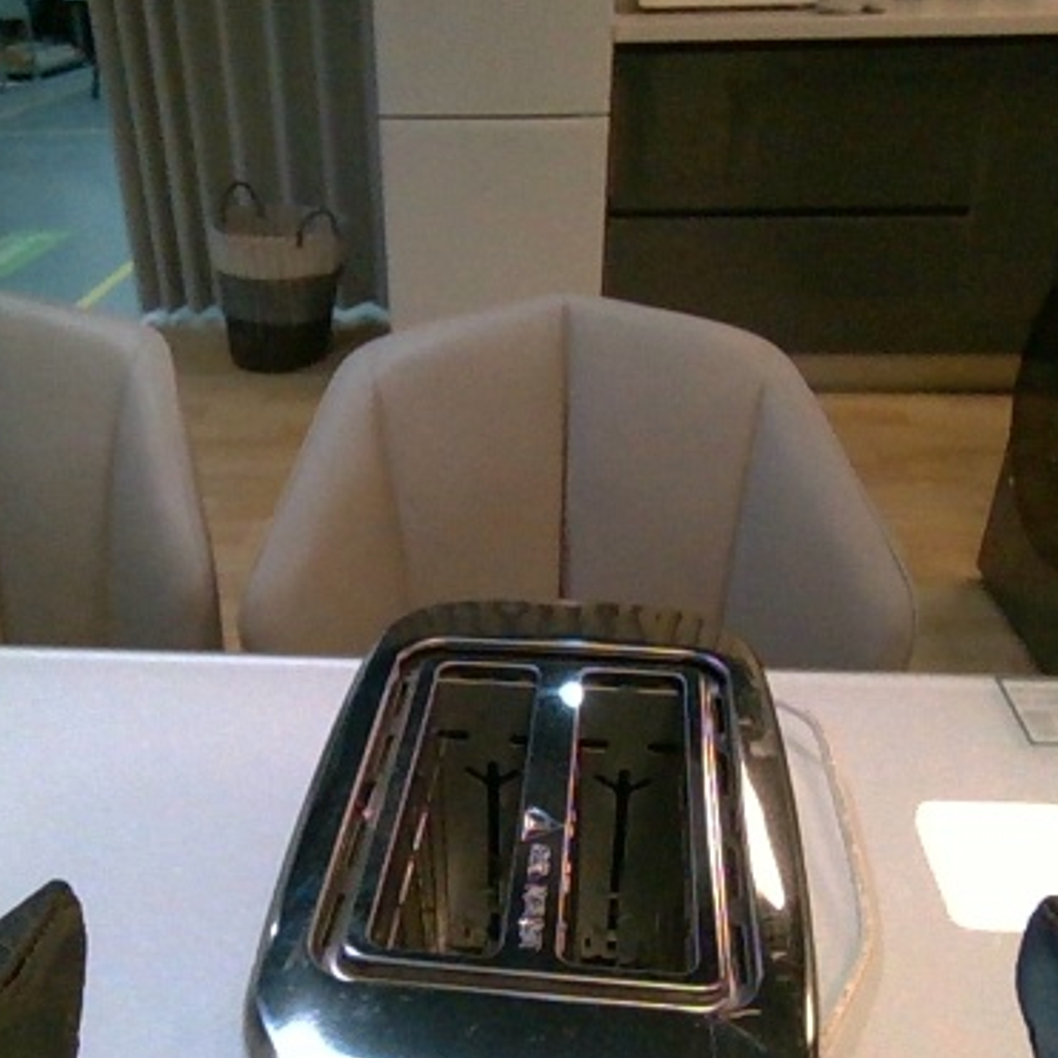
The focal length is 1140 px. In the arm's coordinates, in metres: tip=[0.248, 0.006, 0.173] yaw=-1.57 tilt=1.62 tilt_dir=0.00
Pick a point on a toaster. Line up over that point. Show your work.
Toaster: pixel (543, 922)
Where the gripper would land: below the image
Offset right in the image ≈ 0.012 m
Offset up in the image ≈ 0.172 m
Image right, in the arm's axes = (cos(yaw), sin(yaw)) = (cos(-1.57), sin(-1.57)) = (0.001, -1.000)
Image up, in the arm's axes = (-sin(yaw), cos(yaw)) = (1.000, 0.001)
Move = offset right × image right + offset up × image up = 0.012 × (0.001, -1.000) + 0.172 × (1.000, 0.001) = (0.172, -0.012) m
Goal = tip + move = (0.248, 0.006) + (0.172, -0.012) = (0.420, -0.006) m
Length of the move = √(0.172² + (-0.012)²) = 0.172 m
Lined up before moving (within 0.02 m)? 0.172 ≥ 0.02, so no
